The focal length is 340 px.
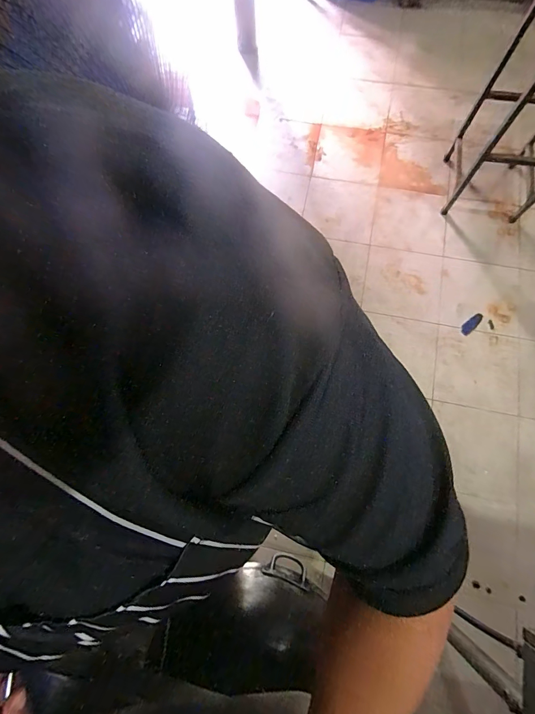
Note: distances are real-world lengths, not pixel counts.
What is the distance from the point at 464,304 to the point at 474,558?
2.922 ft

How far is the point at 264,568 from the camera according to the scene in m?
0.912

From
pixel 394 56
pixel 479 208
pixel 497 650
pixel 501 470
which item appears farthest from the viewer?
pixel 394 56

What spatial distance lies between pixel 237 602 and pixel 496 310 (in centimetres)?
133.1

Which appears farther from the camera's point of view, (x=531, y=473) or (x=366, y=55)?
(x=366, y=55)

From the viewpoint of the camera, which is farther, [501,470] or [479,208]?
[479,208]

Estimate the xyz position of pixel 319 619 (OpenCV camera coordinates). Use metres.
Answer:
(0.123, 0.615, 0.805)

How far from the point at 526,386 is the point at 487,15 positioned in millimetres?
1848

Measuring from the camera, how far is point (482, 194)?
4.874 feet

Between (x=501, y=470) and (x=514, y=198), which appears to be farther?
(x=514, y=198)

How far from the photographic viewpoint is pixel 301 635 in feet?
2.538

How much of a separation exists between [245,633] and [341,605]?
0.778ft

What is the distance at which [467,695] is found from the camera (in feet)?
3.317

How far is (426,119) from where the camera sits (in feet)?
5.310

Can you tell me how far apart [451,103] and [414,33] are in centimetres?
61.1

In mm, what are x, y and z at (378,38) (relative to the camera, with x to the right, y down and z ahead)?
(597, -1720, 1853)

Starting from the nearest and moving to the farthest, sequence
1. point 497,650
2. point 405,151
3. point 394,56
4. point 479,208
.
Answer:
1. point 497,650
2. point 479,208
3. point 405,151
4. point 394,56

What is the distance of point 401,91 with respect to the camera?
5.511ft

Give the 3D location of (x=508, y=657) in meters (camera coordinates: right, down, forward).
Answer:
(0.495, 0.617, 0.706)

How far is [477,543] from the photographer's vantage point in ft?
3.654

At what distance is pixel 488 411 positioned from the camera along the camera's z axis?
1.206 meters

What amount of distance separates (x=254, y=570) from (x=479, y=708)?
0.777 meters

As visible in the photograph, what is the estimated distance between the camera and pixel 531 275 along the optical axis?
1.364 metres
